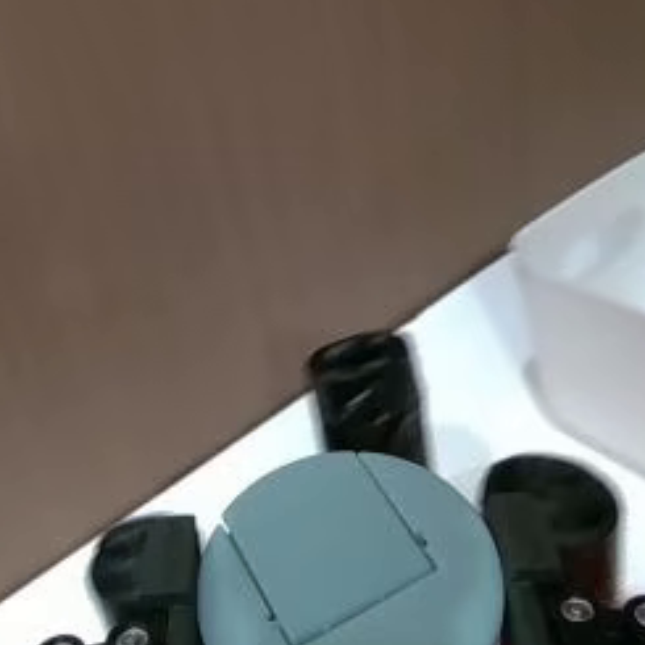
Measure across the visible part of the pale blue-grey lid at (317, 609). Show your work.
Physical span ~ 4.9 cm
Edges: (202, 619), (501, 594)
Span in the image = sqrt((501 - 202)**2 + (619 - 594)**2) = 300 px
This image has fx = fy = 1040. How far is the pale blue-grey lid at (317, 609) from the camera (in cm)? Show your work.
Depth = focal length * physical span / span in the image = 1040 * 4.9 / 300 = 17.0 cm
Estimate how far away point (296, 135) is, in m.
0.620
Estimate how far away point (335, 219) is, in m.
0.663
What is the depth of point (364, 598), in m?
0.169
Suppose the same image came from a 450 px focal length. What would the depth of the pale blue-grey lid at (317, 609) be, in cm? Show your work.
Depth = focal length * physical span / span in the image = 450 * 4.9 / 300 = 7.3 cm
